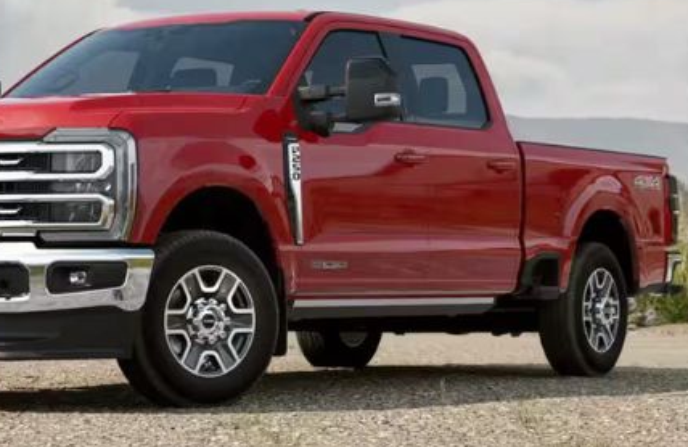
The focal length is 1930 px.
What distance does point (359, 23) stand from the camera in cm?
1143

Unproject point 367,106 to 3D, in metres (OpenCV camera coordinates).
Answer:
(0.13, -0.63, 10.36)

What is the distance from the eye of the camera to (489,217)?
12.0 metres

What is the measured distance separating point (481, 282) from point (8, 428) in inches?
149

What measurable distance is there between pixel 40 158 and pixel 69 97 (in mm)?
510

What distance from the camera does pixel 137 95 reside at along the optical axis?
984 centimetres

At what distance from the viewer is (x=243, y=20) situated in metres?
11.2

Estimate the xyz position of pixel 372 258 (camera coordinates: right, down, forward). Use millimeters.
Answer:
(159, 195, 10931)

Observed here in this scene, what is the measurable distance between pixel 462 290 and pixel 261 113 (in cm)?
220

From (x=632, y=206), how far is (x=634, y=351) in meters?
4.43

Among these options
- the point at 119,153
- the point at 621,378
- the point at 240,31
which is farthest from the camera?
the point at 621,378

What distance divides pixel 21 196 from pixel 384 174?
235 centimetres

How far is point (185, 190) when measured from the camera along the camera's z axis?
31.9 feet

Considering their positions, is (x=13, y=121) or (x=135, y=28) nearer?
(x=13, y=121)

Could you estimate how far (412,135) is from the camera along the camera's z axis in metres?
11.3

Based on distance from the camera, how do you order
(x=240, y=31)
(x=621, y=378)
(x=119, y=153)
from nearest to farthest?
1. (x=119, y=153)
2. (x=240, y=31)
3. (x=621, y=378)

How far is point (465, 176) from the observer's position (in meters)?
11.7

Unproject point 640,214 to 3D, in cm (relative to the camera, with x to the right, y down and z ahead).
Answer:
(213, -6, 1394)

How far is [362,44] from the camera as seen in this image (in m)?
11.4

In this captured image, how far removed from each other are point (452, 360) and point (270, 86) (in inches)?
241

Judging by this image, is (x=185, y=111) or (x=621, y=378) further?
(x=621, y=378)

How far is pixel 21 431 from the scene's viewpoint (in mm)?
8979
